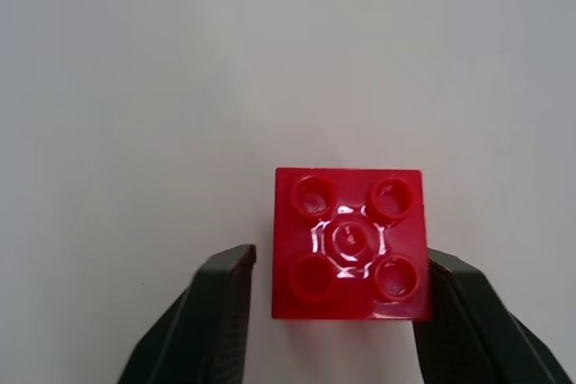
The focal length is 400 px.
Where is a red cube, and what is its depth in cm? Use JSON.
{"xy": [352, 254], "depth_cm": 8.1}
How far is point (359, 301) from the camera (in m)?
0.080
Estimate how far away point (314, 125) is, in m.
0.128
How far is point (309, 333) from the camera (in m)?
0.104
